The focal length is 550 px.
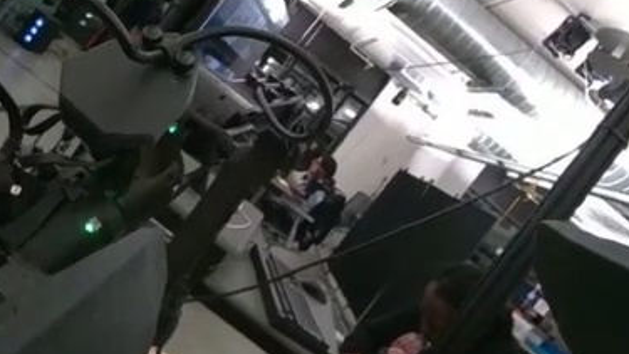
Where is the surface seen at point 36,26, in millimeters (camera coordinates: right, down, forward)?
(-2905, -1574, 5450)

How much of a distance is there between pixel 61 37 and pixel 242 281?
207.07 inches

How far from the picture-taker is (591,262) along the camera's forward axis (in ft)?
0.29

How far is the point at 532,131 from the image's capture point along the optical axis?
5299 millimetres

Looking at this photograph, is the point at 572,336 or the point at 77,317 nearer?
the point at 77,317

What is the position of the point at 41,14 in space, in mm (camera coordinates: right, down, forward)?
(-2857, -1699, 5454)

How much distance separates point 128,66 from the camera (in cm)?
29.1

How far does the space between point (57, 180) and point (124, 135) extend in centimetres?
6.2

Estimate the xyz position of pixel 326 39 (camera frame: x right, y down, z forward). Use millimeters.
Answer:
(114, -1416, 5523)

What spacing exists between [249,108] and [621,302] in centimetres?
33.6

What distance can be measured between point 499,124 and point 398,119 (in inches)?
38.52

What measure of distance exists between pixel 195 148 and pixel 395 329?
5.330ft

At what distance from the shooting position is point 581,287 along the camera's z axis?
9.3 centimetres

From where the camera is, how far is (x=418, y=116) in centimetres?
556.6

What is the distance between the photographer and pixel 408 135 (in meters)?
5.59

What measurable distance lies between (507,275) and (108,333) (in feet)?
2.45

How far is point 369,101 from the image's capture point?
18.260 ft

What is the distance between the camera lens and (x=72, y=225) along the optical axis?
303 mm

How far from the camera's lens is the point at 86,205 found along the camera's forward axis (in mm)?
310
